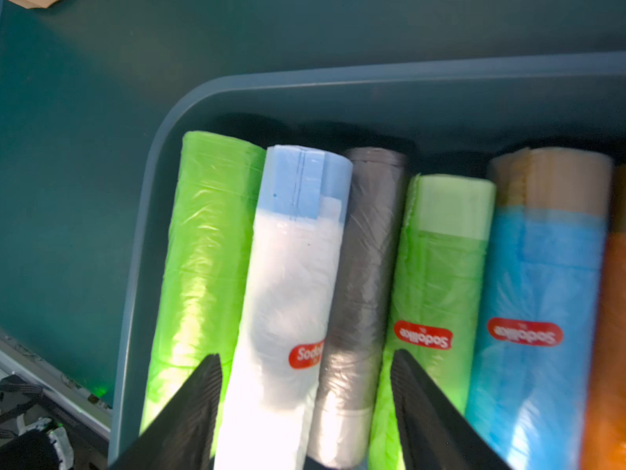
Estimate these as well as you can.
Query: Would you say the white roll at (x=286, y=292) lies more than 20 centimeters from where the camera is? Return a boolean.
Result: false
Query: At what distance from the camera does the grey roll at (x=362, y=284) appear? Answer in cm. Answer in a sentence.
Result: The grey roll at (x=362, y=284) is at a depth of 14.0 centimeters.
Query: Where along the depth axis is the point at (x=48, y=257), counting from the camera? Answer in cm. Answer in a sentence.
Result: The point at (x=48, y=257) is at a depth of 25.8 centimeters.
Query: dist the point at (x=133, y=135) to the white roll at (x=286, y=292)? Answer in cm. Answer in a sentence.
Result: In the real scene, the point at (x=133, y=135) and the white roll at (x=286, y=292) are separated by 23.1 centimeters, point to point.
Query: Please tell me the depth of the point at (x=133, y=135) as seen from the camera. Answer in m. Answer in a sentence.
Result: The distance from the camera to the point at (x=133, y=135) is 0.236 meters.
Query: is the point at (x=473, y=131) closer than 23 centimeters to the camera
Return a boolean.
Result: true
